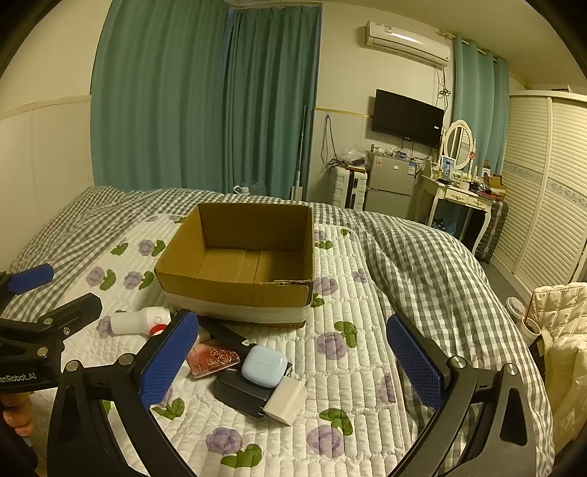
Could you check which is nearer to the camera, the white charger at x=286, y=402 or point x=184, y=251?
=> Closer: the white charger at x=286, y=402
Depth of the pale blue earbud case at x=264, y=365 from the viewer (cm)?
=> 22.9 cm.
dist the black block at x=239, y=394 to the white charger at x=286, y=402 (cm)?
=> About 5.5 cm apart.
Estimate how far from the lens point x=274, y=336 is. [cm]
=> About 32.3 cm.
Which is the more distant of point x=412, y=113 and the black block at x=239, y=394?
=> It would be point x=412, y=113.
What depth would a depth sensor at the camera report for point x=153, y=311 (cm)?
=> Approximately 26.9 cm.
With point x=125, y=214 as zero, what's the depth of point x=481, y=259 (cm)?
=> I'd say 126.8 cm.
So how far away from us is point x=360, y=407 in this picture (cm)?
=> Approximately 21.2 cm.
